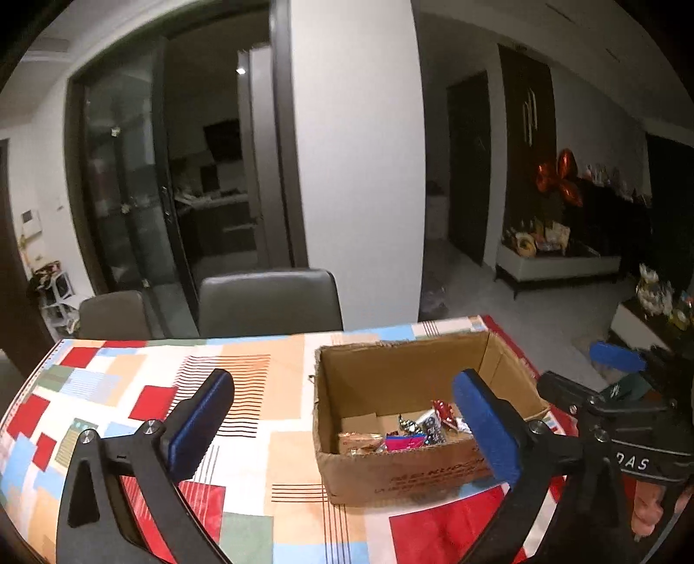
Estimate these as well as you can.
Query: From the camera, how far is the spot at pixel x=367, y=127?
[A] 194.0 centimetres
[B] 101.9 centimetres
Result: B
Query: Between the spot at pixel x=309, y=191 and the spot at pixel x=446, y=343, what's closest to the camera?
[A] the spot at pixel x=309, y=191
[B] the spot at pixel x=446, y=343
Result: B
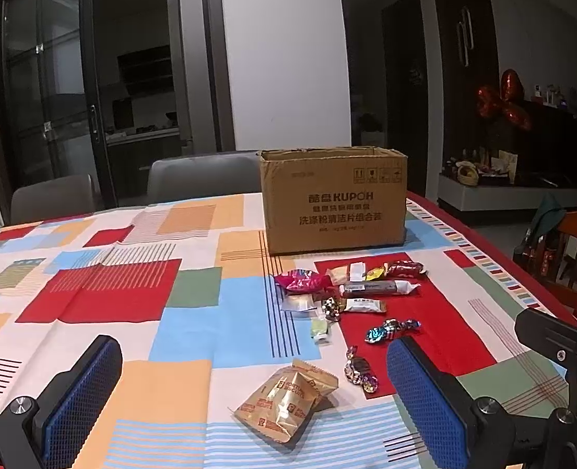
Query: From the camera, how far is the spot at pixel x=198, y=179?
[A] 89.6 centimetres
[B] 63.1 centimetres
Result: A
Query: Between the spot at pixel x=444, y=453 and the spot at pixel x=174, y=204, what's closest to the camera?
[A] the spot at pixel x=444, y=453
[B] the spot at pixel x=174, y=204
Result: A
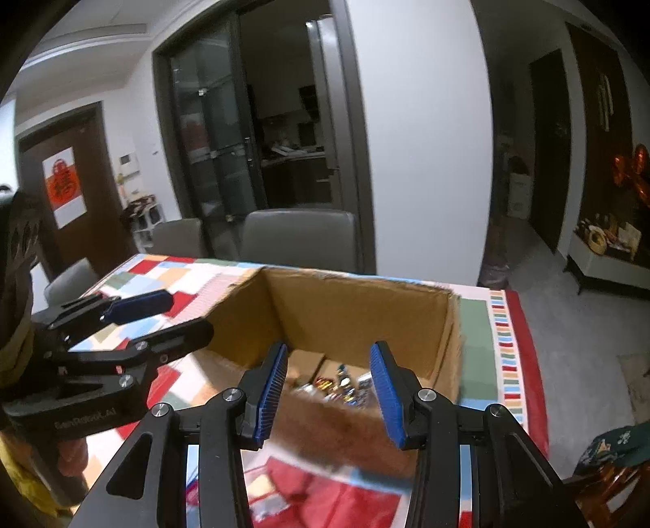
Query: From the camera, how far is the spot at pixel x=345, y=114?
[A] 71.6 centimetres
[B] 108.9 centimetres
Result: B
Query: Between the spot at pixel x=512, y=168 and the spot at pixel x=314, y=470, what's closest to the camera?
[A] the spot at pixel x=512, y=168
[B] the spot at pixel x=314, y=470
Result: B
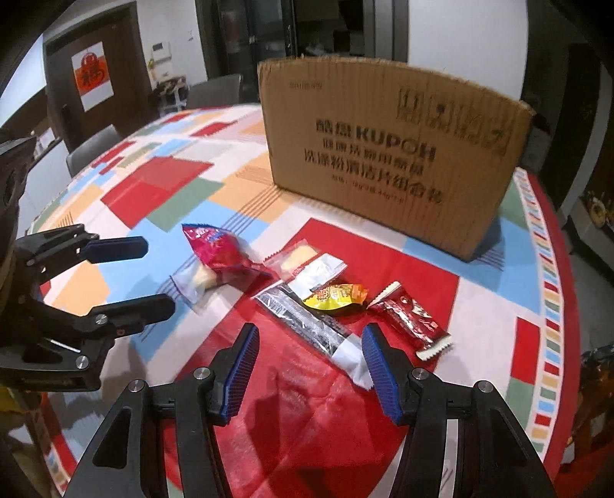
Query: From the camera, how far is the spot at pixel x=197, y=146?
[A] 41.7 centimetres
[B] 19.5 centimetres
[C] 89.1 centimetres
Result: A
